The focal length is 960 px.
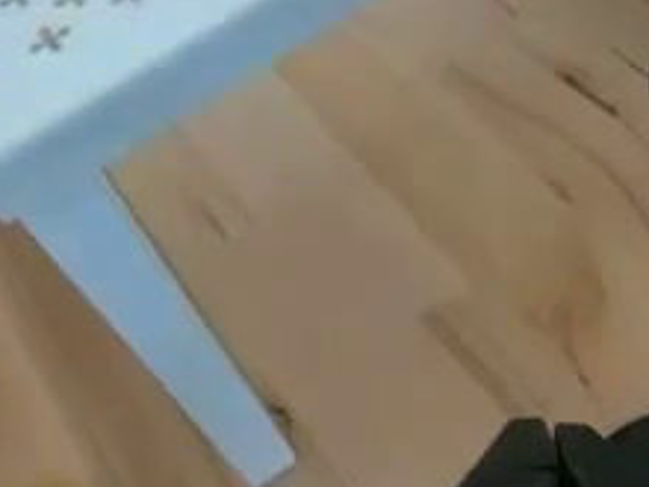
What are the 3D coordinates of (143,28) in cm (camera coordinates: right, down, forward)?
(-3.0, -3.7, 17.5)

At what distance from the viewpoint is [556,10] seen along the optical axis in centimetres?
36.8

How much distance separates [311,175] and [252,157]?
0.084ft

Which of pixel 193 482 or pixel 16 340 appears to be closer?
pixel 193 482

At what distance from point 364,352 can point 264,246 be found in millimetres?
58

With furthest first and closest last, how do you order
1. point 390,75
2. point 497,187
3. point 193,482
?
point 390,75 → point 497,187 → point 193,482

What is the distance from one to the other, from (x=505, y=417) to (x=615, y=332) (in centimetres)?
4.3

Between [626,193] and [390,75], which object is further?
[390,75]

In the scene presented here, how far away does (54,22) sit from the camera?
0.181 m

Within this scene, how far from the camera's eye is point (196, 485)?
0.293 metres

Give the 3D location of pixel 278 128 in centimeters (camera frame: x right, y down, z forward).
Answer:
(-1.5, -4.3, 36.9)

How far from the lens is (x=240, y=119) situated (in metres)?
0.377

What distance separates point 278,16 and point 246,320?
16.2 centimetres

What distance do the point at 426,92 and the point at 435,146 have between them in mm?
26

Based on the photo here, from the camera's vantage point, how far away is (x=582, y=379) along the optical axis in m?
0.278

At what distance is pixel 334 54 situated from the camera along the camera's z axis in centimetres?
38.4

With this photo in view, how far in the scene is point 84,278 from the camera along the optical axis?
0.634ft

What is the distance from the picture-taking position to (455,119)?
34.9 centimetres

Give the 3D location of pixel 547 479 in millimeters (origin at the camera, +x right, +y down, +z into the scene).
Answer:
(20, 21, 84)

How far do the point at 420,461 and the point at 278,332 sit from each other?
6.8cm

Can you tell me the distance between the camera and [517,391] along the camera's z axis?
281 millimetres

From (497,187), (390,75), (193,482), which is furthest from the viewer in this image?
(390,75)
